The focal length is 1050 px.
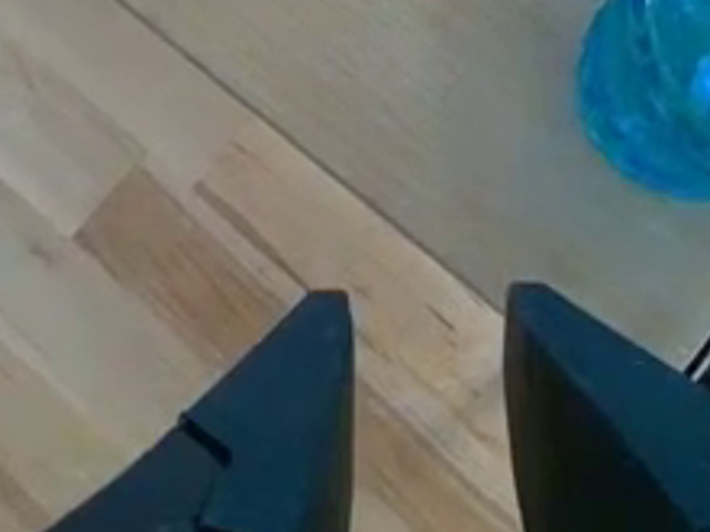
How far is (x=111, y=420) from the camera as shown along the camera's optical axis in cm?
39.1

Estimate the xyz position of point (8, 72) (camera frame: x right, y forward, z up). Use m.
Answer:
(-0.133, 0.391, 0.074)

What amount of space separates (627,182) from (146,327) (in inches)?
8.04

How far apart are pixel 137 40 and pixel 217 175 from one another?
0.200 ft

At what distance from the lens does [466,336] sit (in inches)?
15.65

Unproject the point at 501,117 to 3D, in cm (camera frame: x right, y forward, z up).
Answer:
(3.5, 25.1, 3.6)

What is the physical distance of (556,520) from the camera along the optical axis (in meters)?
0.089

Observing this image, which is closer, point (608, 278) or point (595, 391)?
point (595, 391)

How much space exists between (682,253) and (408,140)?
0.071 m

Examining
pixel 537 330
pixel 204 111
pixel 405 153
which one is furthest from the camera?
pixel 204 111

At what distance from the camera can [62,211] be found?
391mm

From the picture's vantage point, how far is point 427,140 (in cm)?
25.1

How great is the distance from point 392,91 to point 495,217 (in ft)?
0.128

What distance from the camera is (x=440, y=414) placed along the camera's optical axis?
39.7 cm

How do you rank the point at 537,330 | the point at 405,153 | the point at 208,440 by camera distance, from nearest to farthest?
the point at 208,440
the point at 537,330
the point at 405,153

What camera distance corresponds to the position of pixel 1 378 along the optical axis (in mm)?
389

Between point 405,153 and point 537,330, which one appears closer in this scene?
point 537,330

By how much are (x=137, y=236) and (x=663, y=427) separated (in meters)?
0.334

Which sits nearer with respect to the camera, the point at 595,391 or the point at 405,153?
the point at 595,391

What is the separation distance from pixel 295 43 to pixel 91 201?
168 millimetres

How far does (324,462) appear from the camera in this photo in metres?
0.072

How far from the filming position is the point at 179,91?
394 millimetres

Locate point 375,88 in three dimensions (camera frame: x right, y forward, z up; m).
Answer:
(0.005, 0.250, 0.043)
